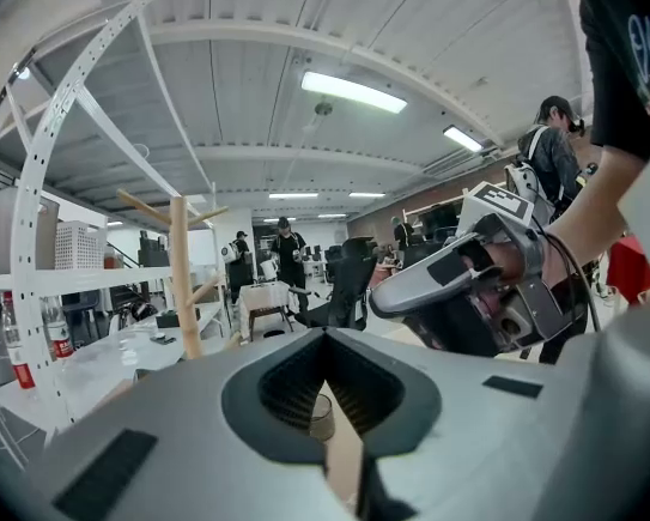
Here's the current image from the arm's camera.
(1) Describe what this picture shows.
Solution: A wide-angle view past a gripper's dark jaws shows a large indoor workspace with white metal shelving, a wooden peg stand, office chairs and several people, one of whose arms is holding a grey device.
(2) camera to the spot at [250, 110] distance pls
Give it in m. A rough figure will do. Use a full sentence.
Solution: Relative to the camera, the spot at [250, 110] sits at a depth of 1.7 meters.
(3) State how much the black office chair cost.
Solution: Can't tell from the photo
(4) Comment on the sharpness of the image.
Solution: Somewhat soft and smeary
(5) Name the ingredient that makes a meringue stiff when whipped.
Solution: Egg whites
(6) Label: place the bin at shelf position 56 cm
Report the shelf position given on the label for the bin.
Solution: The label gives a shelf position of 56 cm.
(7) How much is the distance from the point at pixel [181, 286] to the spot at [408, 82] (m)? A rough figure will do. Use a full sentence.
Solution: distance from the point at pixel [181, 286] to the spot at [408, 82] is roughly 2.4 meters
